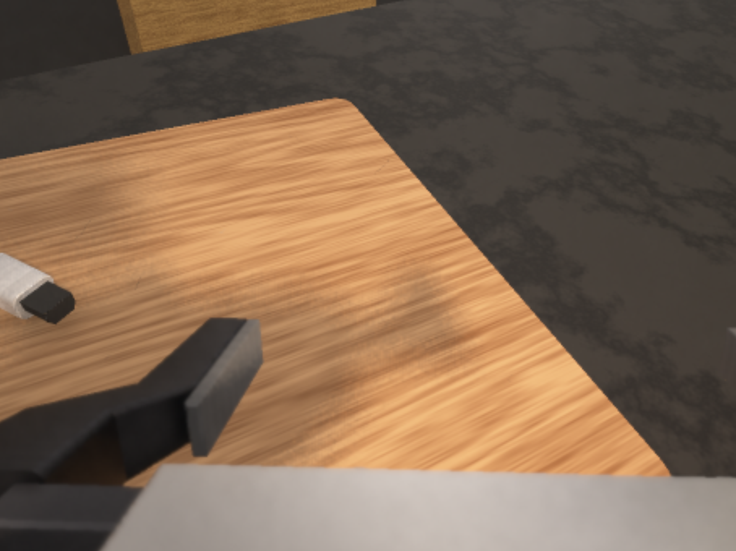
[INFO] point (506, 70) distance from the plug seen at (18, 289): 35.7 cm
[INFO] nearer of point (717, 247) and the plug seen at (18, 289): the plug seen at (18, 289)
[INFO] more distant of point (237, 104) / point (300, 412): point (237, 104)
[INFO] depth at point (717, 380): 24.1 cm
